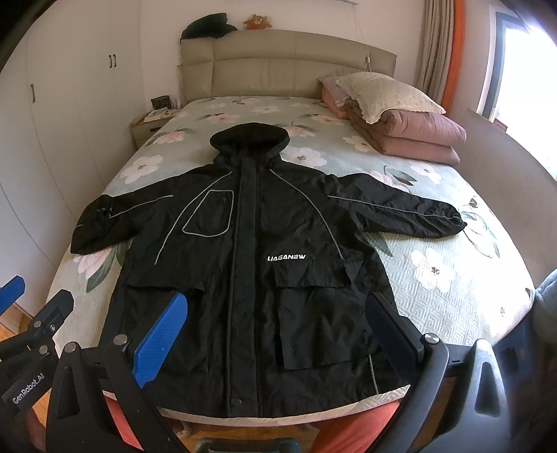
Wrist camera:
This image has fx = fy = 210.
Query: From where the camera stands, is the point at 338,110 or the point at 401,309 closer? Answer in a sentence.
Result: Between the point at 338,110 and the point at 401,309, the lens is nearest to the point at 401,309.
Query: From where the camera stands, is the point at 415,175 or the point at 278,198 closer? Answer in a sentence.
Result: Between the point at 415,175 and the point at 278,198, the lens is nearest to the point at 278,198.
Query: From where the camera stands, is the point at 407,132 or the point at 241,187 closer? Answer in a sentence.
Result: Between the point at 407,132 and the point at 241,187, the lens is nearest to the point at 241,187.
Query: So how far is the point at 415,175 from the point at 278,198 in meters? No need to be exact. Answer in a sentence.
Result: The distance from the point at 415,175 to the point at 278,198 is 0.61m.
